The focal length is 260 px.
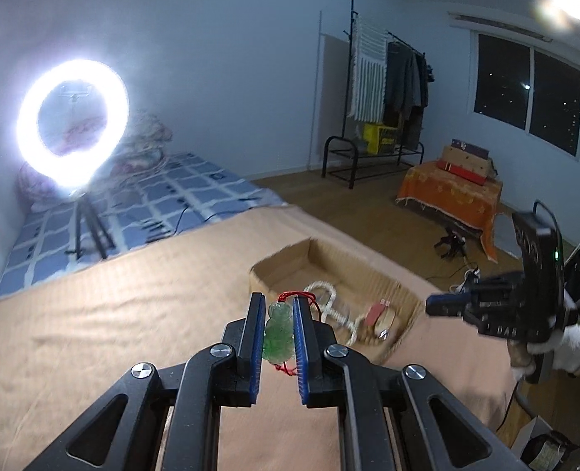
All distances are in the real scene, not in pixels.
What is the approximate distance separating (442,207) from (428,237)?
31.3cm

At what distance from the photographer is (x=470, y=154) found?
59.83 inches

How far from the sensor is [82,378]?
0.796ft

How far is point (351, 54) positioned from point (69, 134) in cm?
198.9

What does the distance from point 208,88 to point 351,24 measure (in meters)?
1.255

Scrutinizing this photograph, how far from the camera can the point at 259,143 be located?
6.346ft

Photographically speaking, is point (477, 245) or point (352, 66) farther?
point (352, 66)

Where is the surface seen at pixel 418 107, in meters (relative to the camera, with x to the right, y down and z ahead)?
(1.272, -1.250, 2.069)

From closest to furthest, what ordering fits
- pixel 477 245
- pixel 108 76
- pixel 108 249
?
pixel 108 76 → pixel 108 249 → pixel 477 245

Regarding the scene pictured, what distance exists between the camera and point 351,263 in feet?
1.557

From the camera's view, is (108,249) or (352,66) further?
(352,66)

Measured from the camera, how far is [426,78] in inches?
78.18

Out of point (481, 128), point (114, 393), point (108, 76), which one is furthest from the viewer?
point (481, 128)

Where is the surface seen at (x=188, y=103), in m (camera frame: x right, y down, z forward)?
(-0.649, -0.861, 1.418)

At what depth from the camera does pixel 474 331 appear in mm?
388

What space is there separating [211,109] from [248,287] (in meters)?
1.526

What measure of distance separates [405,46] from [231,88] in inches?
65.94

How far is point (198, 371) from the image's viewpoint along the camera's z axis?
2.65 inches

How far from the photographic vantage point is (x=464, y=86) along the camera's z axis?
223.6cm

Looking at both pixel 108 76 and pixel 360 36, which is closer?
pixel 108 76

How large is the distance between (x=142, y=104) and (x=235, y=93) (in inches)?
26.41

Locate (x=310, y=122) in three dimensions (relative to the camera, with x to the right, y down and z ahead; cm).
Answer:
(19.3, -102.1, 216.1)

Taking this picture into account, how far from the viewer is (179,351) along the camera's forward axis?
13.07 inches
